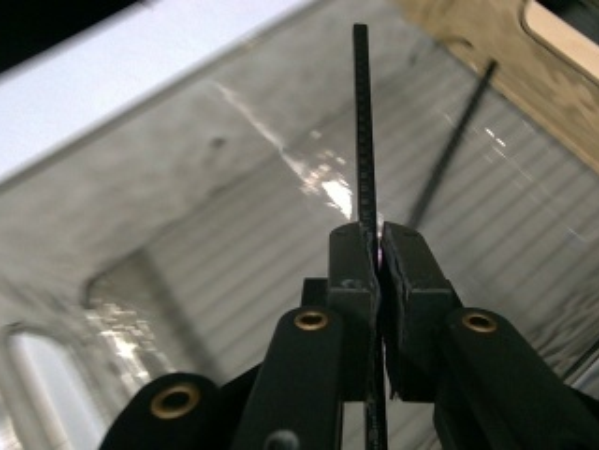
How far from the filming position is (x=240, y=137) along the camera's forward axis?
196 millimetres

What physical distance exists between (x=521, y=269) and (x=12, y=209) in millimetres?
208

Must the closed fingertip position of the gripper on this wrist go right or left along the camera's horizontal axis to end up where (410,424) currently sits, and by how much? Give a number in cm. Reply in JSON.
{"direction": "right", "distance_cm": 2.8}

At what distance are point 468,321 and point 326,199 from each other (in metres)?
0.14

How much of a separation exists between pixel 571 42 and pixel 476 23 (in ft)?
0.18

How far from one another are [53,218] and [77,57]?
155 mm

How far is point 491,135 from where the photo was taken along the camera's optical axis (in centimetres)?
21.1

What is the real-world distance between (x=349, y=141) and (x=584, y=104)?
12.1 centimetres

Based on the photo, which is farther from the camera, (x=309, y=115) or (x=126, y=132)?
(x=309, y=115)

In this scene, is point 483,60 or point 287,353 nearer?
point 287,353

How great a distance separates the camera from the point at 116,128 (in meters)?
0.15

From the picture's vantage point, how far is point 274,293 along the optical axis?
19.3 cm

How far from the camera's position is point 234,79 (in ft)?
0.55

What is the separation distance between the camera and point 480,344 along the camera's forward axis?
6.0 centimetres

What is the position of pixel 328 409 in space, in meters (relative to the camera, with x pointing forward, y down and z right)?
(0.049, 0.023, 0.004)

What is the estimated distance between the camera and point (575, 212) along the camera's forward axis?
189 mm

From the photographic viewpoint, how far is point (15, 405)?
118 mm

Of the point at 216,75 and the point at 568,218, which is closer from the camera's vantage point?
the point at 216,75

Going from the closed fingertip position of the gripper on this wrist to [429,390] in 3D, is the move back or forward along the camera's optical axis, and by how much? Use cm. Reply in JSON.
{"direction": "back", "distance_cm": 3.9}

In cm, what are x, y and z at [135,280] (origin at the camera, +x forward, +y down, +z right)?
(20.5, 2.7, -7.9)

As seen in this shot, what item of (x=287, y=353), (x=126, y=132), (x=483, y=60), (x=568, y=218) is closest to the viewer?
(x=287, y=353)

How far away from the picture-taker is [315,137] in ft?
0.73

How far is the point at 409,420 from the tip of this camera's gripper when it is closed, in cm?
9.5

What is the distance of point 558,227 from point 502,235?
2.8 cm

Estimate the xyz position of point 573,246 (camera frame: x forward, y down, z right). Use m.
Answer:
(0.183, 0.010, 0.130)

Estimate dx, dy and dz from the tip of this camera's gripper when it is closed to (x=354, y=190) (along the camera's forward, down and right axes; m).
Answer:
(0.097, -0.024, 0.011)

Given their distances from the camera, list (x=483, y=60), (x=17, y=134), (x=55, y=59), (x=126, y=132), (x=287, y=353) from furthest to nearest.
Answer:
(x=55, y=59) > (x=17, y=134) > (x=483, y=60) > (x=126, y=132) > (x=287, y=353)
